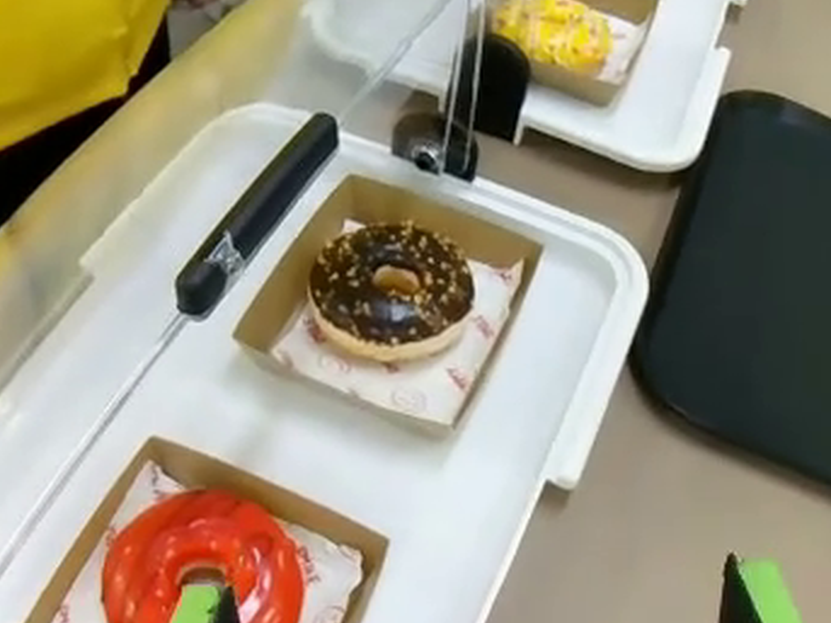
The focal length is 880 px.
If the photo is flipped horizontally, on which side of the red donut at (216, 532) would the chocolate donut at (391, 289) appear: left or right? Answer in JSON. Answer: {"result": "left"}
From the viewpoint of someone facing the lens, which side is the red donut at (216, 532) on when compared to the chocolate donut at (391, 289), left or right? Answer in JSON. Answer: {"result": "right"}
